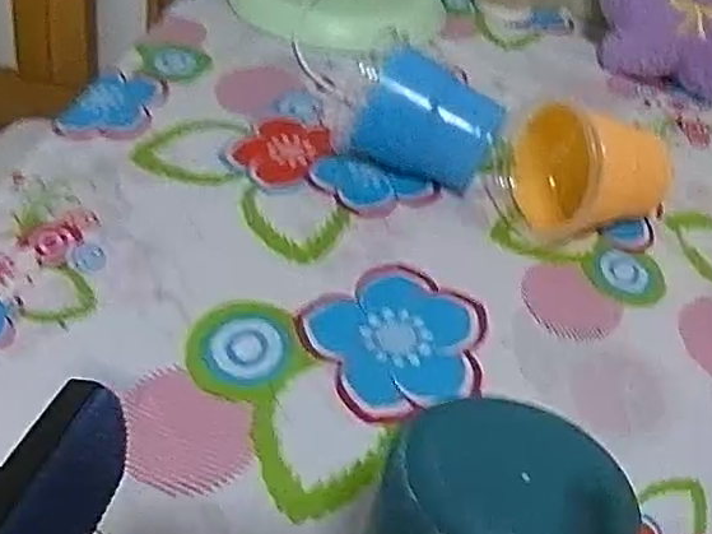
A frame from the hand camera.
Turn this photo 90° to the right: does the blue cup at (422, 114) end up below or above the orange cup at (587, 165)? -> above
Which way, left or right, would the blue cup at (422, 114) travel in the picture if someone kicked it straight at the orange cup at (587, 165)? -> right
